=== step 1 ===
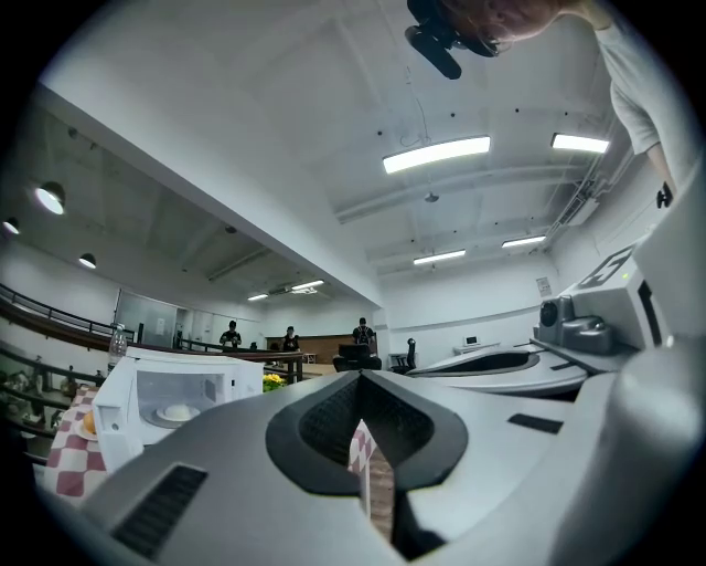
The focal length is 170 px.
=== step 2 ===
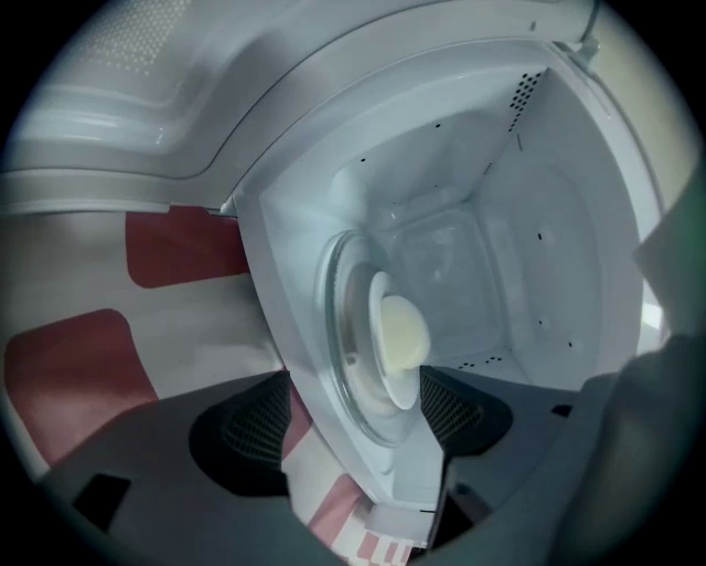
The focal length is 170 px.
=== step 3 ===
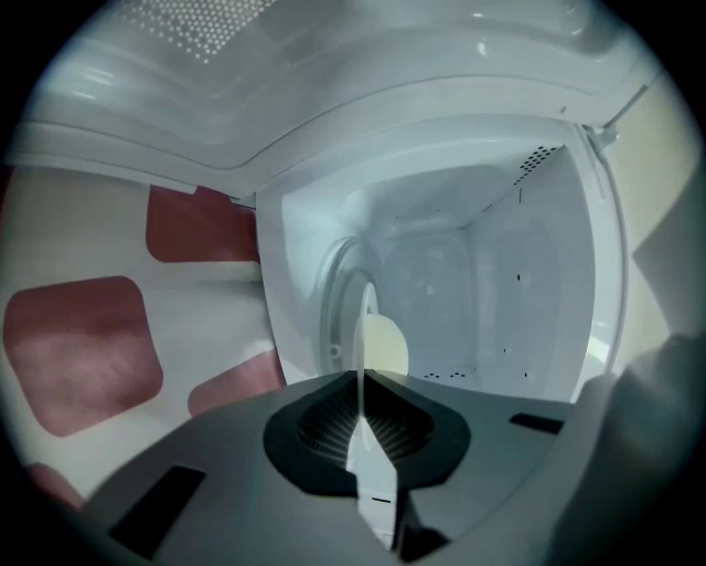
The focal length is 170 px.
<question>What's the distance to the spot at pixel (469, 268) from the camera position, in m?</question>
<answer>I'd say 0.28 metres.</answer>
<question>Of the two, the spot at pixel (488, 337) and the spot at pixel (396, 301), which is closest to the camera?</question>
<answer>Going with the spot at pixel (488, 337).</answer>
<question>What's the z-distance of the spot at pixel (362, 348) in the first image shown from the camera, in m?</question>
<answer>I'd estimate 1.62 metres.</answer>
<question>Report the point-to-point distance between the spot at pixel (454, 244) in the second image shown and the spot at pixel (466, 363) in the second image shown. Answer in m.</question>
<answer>Looks like 0.22 metres.</answer>
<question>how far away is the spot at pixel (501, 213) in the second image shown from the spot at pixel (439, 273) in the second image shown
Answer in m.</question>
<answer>0.14 metres</answer>
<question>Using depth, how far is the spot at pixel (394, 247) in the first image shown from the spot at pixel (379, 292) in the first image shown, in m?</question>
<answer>That's roughly 1.50 metres.</answer>
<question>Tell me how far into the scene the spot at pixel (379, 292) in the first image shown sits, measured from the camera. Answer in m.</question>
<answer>I'd say 5.12 metres.</answer>
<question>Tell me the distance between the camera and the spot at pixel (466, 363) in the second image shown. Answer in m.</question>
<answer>0.26 metres.</answer>
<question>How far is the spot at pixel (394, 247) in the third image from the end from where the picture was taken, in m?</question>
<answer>Approximately 4.29 metres.</answer>
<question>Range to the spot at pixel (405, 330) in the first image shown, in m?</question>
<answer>It's roughly 4.83 metres from the lens.</answer>
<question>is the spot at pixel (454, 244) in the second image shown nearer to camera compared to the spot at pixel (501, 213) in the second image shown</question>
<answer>Nope</answer>
